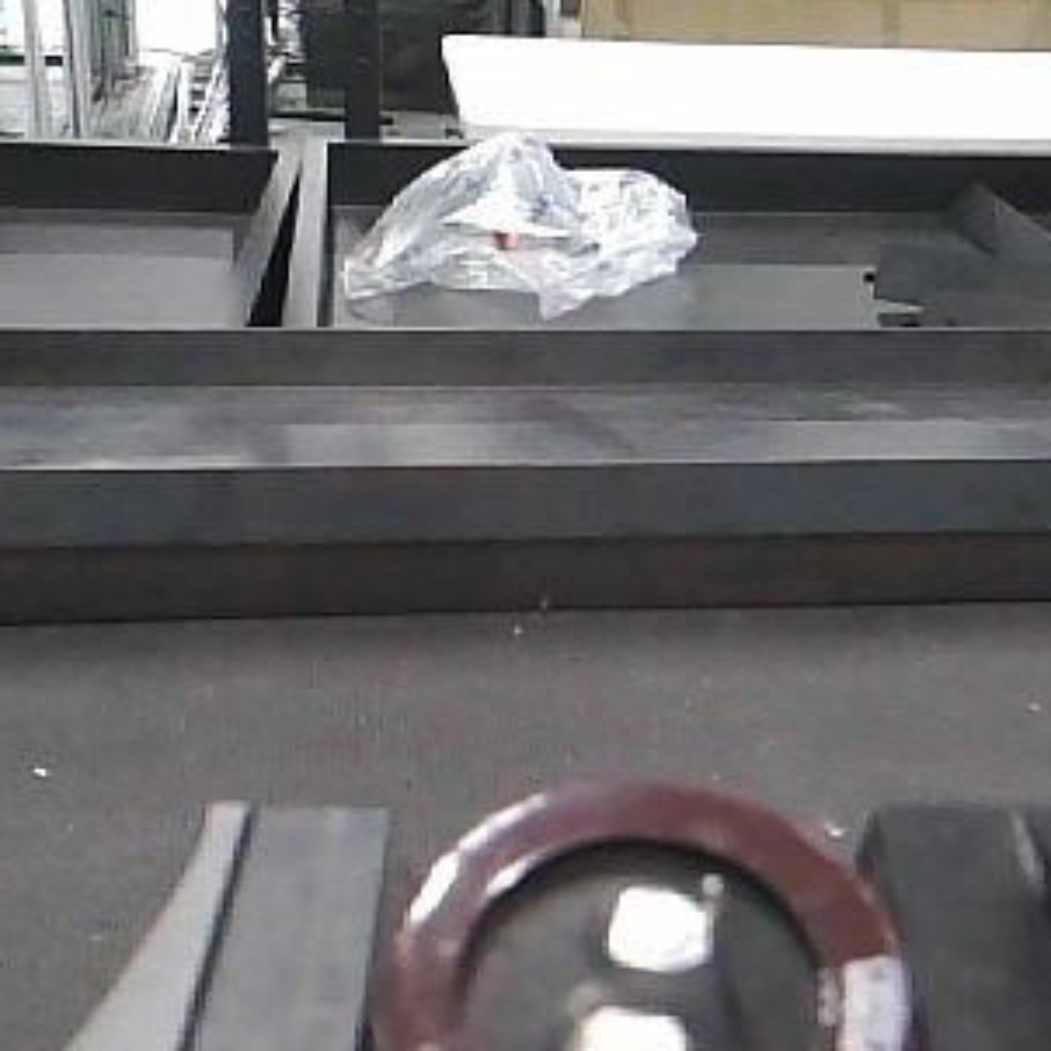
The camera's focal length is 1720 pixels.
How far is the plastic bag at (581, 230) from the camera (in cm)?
157.5
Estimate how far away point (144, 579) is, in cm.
78.2
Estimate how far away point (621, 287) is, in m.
1.424
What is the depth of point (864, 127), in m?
2.017
